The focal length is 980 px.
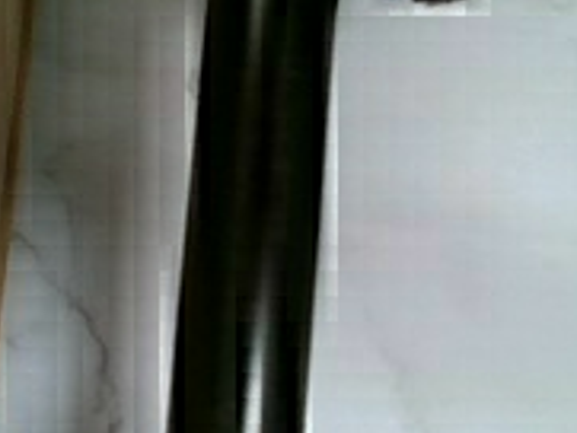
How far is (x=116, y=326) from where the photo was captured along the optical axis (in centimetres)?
21.6

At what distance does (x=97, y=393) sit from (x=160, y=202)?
0.148ft

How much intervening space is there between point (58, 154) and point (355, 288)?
75 mm

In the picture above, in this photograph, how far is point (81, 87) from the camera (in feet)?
0.73

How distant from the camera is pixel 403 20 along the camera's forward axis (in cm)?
24.4

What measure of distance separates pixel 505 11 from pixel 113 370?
0.426 ft

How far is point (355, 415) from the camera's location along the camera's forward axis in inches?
8.96

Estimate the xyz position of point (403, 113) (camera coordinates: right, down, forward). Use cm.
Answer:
(2.7, -2.5, 24.0)

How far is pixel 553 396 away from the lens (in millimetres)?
237

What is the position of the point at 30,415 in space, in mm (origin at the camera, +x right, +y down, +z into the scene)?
(-56, 43, 210)

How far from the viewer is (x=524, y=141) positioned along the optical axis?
0.24 metres

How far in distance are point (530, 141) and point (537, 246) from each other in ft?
0.08

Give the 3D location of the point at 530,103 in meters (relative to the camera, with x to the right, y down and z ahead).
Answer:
(0.059, -0.028, 0.247)

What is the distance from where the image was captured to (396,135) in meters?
0.24

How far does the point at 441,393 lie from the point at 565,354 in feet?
0.10

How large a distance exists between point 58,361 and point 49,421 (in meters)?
0.01

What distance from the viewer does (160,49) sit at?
22.6 cm

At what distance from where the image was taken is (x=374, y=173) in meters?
0.24
